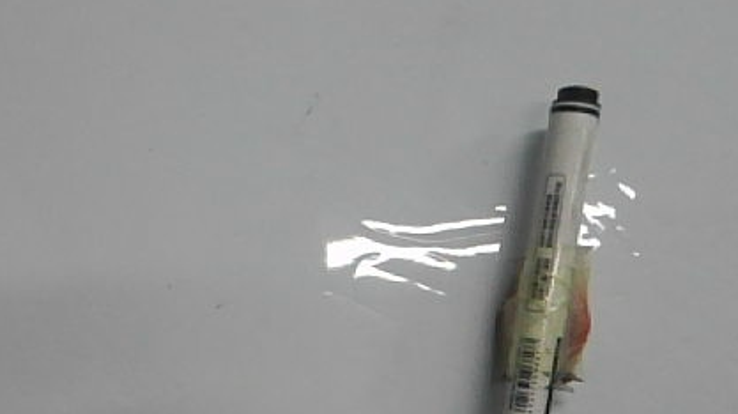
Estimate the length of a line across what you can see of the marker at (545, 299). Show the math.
True size ≈ 1.7 cm
Edges: (514, 295), (568, 303)
Apparent size = √((568 − 514)² + (303 − 295)²) = 55 px
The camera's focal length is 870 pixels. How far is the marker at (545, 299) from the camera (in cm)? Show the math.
Depth = focal length × true size ÷ apparent size = 870 × 1.7 ÷ 55 = 26.9 cm
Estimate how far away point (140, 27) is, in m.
0.29
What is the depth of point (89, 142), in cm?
29.0
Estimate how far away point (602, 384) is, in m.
0.30
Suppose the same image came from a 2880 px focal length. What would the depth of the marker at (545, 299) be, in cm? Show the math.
Depth = focal length × true size ÷ apparent size = 2880 × 1.7 ÷ 55 = 89.0 cm
